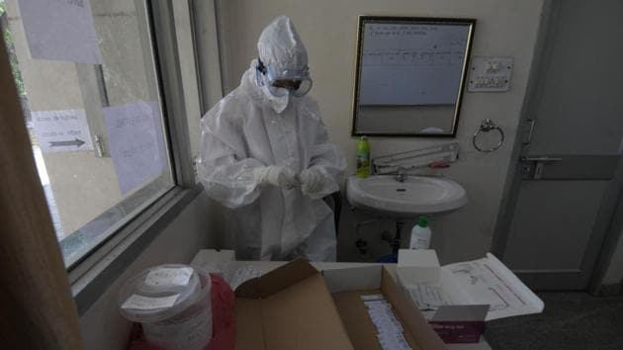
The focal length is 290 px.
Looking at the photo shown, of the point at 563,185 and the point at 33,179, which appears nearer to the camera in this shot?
the point at 33,179

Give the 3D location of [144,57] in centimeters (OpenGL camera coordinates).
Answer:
(-52, 37, -90)

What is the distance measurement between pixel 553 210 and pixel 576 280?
58 cm

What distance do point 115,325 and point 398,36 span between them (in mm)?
1573

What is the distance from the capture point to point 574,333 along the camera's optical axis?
1625 millimetres

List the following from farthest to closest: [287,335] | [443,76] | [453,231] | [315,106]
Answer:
[453,231] → [443,76] → [315,106] → [287,335]

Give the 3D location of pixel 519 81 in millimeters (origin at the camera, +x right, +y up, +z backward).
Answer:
(1109, 498, -1529)

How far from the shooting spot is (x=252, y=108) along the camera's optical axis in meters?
1.04

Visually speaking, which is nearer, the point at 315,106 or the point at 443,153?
the point at 315,106

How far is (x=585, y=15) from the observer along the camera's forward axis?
1.47 m

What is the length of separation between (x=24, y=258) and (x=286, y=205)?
2.93 ft

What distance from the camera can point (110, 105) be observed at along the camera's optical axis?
29.1 inches

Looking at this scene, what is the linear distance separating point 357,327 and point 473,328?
27cm

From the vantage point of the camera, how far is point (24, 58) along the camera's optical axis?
1.67 ft

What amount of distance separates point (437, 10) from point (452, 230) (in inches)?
49.3

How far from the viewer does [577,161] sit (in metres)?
1.70

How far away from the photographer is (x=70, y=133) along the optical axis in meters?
0.63

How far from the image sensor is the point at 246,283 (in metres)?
0.74

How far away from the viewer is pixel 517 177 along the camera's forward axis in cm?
173

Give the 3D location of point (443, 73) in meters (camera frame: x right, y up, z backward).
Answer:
(0.70, 0.53, -1.51)

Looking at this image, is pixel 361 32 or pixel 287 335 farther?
pixel 361 32

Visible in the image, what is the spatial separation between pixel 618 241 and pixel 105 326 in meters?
2.61

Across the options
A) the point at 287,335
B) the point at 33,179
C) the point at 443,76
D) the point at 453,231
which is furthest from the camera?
the point at 453,231
